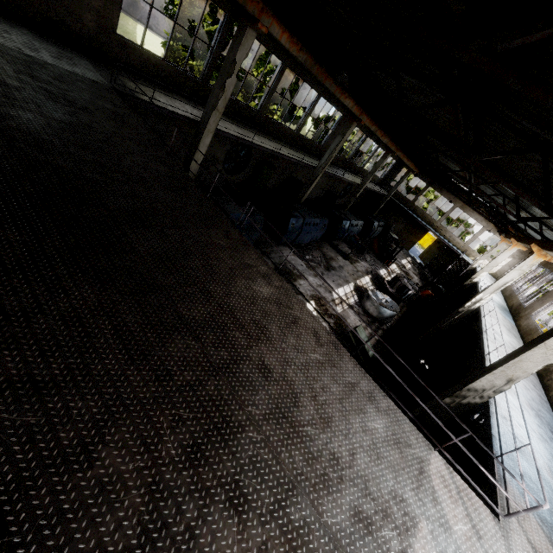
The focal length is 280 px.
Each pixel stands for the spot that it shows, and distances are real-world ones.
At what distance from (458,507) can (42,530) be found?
15.4 ft

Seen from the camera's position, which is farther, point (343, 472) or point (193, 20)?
point (193, 20)

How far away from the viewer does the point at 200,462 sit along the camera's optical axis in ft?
8.15

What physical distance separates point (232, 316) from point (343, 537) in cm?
270

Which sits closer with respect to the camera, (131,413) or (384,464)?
(131,413)

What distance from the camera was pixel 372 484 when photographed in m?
3.30

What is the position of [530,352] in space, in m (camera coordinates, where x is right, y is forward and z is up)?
(5.59, 6.10, -1.69)

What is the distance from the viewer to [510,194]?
60.6 ft

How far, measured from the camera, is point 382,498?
323 centimetres

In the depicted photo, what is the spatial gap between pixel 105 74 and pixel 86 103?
3.35m

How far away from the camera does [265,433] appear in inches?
119

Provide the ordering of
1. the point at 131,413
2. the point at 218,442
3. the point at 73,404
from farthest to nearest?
the point at 218,442, the point at 131,413, the point at 73,404

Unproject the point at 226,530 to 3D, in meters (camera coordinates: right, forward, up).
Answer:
(-0.40, 2.24, -2.06)

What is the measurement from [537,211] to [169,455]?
2300 cm

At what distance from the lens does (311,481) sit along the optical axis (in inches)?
115

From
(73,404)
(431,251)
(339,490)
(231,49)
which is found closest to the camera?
(73,404)

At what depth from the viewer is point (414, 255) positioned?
40.0m

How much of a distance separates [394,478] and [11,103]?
8.46 meters

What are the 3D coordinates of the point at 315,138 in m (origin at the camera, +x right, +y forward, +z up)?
(5.30, 37.28, 18.58)

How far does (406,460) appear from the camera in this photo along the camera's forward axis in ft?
12.7

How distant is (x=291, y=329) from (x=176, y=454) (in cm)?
252

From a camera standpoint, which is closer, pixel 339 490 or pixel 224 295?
pixel 339 490

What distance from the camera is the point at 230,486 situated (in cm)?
247
